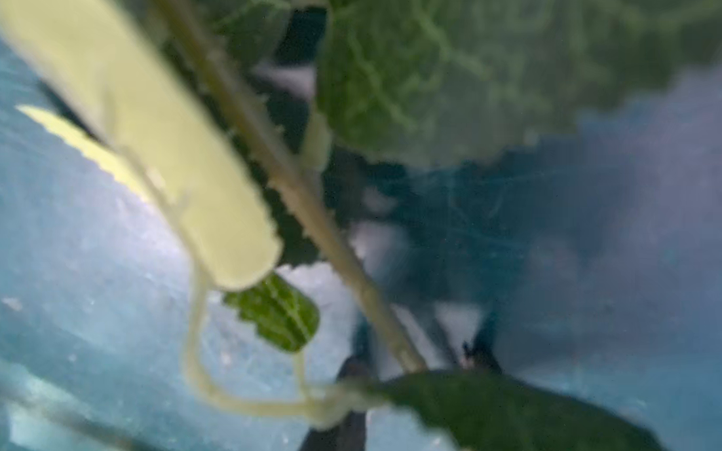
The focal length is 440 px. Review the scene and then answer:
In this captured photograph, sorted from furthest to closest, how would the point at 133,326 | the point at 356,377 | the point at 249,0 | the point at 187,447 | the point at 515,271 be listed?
the point at 187,447, the point at 133,326, the point at 356,377, the point at 515,271, the point at 249,0

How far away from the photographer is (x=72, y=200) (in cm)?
10.5

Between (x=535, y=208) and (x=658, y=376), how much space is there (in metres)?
0.049

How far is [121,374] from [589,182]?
0.470 ft

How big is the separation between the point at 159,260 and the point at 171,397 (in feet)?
0.192

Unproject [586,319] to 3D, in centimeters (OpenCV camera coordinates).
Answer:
(4.5, 1.7, 8.7)

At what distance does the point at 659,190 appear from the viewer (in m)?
0.068

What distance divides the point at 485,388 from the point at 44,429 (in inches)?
6.58

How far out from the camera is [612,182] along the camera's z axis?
2.71 inches

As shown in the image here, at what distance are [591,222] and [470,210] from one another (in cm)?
2.1

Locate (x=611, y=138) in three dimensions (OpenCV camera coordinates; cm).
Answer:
(4.0, -1.3, 6.4)

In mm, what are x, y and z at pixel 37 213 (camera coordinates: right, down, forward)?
(-72, -4, 109)

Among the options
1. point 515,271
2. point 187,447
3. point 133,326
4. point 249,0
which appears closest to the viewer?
point 249,0

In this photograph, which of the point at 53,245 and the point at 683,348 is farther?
the point at 53,245

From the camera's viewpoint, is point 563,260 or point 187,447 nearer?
point 563,260

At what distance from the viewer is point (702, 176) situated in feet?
0.215

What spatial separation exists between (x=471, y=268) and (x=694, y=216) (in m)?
0.039

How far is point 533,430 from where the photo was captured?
7.3 cm

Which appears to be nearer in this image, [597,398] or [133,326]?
[597,398]

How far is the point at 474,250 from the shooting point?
8.2cm

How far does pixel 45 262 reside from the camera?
0.121 m

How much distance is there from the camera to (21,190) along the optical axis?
104 mm

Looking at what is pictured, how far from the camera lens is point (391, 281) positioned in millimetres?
92
